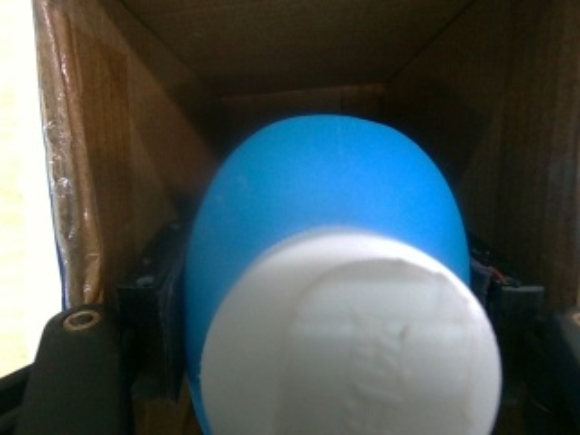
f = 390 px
What distance separates the spot at pixel (466, 129) from the camera?
3.9 in

how far away is the spot at pixel (512, 272) from the camera in this shot
2.9 in

In this photo, does the spot at pixel (379, 17) lie less than 2 in from the point the shot was taken from?
No

How distant is the spot at pixel (443, 38) from the spot at pixel (499, 194)?
2.4 in

Which of the spot at pixel (499, 194) or the spot at pixel (443, 38) is the shorter distance from the camera?
The spot at pixel (499, 194)

Nearer to camera: the spot at pixel (49, 84), or the spot at pixel (292, 48)?
The spot at pixel (49, 84)

